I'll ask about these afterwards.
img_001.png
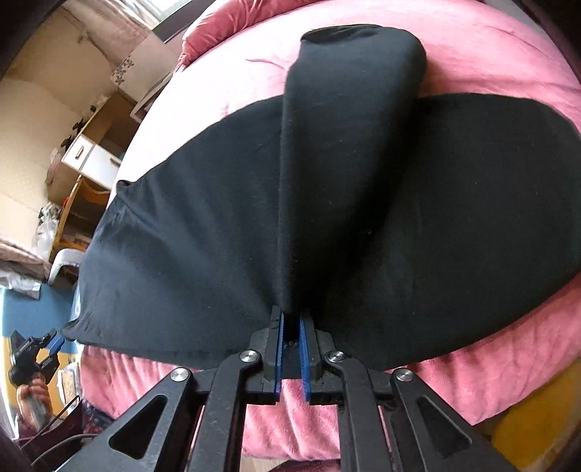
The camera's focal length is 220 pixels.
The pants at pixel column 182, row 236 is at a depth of 19.7 cm.
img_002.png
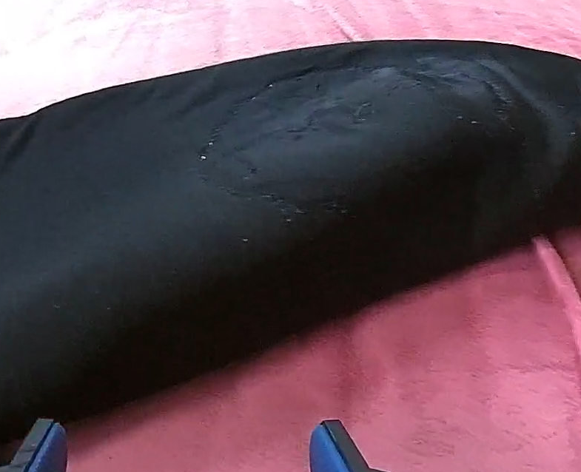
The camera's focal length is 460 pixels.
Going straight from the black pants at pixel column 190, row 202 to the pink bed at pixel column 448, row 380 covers 11.2 cm.
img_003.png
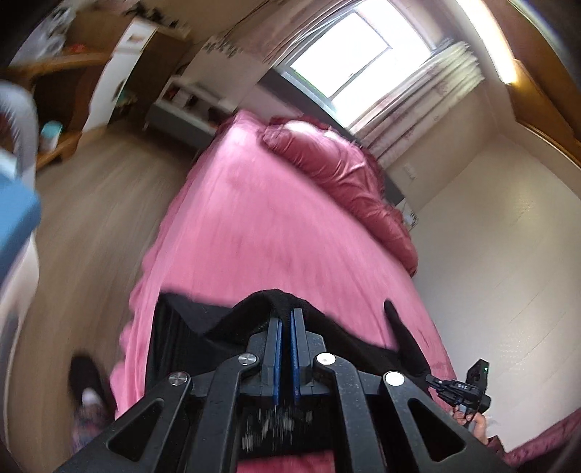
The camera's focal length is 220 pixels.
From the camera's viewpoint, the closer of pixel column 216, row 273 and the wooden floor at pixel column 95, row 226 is pixel column 216, row 273.
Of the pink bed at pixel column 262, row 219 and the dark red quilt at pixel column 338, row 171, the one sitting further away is the dark red quilt.
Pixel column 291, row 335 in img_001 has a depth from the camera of 12.2 cm.
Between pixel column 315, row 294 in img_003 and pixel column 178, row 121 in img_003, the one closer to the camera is pixel column 315, row 294 in img_003.
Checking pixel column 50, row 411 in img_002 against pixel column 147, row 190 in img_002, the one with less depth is pixel column 50, row 411 in img_002.
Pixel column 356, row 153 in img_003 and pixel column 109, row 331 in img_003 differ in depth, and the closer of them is pixel column 109, row 331 in img_003.
